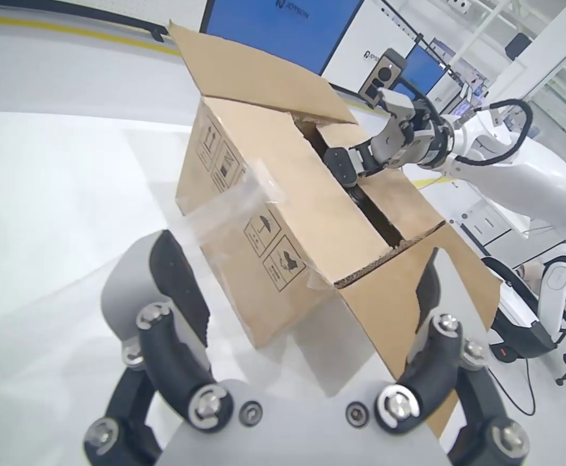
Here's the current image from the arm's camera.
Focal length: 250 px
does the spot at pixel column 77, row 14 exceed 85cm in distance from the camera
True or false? True
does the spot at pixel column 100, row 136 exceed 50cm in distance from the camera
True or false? False
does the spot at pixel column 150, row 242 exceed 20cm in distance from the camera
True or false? False
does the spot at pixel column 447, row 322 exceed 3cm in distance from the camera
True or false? True
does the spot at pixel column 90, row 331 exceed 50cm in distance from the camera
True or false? False
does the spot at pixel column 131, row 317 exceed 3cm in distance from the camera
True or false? True
